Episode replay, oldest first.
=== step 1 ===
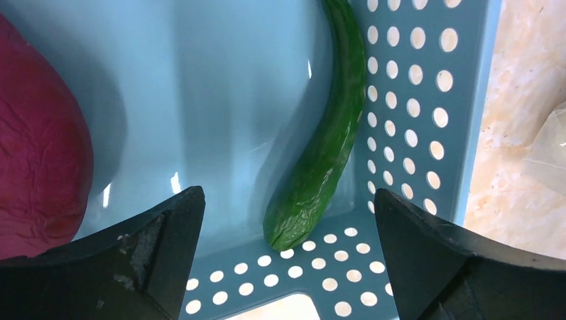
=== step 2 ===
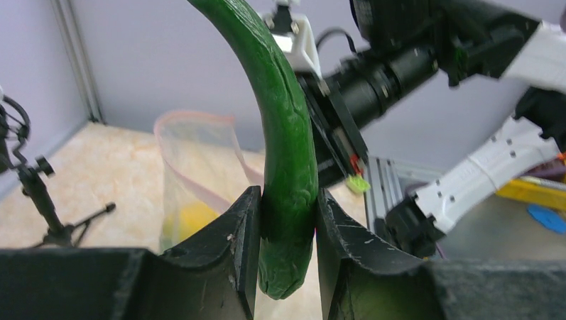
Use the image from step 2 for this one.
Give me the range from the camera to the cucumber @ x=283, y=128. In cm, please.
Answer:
11.5
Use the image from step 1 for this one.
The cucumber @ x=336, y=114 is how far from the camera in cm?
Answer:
16.4
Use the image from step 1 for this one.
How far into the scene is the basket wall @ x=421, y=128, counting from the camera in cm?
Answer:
13.5
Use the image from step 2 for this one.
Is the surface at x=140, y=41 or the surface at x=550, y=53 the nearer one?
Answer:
surface at x=550, y=53
